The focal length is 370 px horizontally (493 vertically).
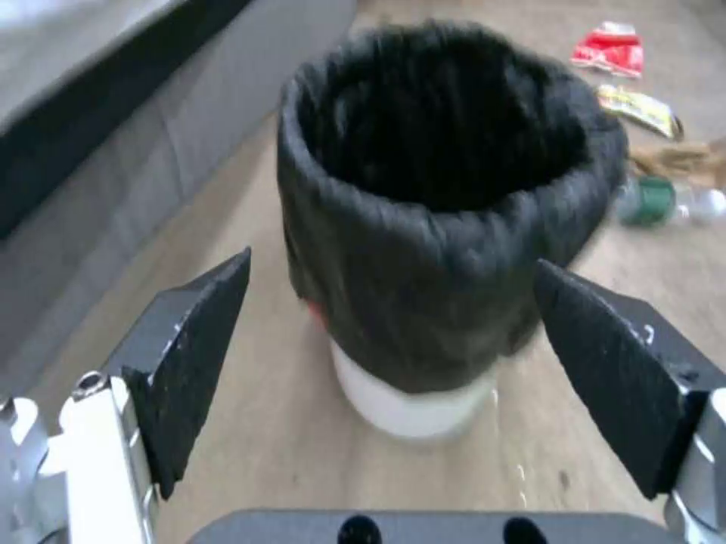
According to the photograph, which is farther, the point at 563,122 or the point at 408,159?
the point at 408,159

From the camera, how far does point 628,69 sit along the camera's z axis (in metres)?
0.936

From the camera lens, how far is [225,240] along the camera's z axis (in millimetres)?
632

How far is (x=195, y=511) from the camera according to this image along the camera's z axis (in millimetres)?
393

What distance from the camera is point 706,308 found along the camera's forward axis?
0.528 m

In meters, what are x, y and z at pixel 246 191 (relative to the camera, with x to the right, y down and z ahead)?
(-0.220, -0.116, 0.707)

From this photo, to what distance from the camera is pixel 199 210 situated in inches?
26.68

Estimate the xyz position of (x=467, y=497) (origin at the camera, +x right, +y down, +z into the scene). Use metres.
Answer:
(0.114, 0.181, 0.395)

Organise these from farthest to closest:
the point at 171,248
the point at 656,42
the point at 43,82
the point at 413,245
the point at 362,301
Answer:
the point at 656,42 → the point at 171,248 → the point at 43,82 → the point at 362,301 → the point at 413,245

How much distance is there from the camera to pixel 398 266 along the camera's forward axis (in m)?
0.230

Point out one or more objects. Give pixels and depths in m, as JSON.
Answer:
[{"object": "trash bin", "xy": [446, 204], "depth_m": 0.466}]

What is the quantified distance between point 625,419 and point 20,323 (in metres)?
0.609

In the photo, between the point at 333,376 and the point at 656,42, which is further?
the point at 656,42

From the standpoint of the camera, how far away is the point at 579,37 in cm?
110.3

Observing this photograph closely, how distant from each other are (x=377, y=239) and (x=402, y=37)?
9.42 inches

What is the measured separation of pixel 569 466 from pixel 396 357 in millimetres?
260

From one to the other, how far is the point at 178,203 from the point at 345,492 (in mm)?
497

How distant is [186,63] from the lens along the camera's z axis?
57.7cm
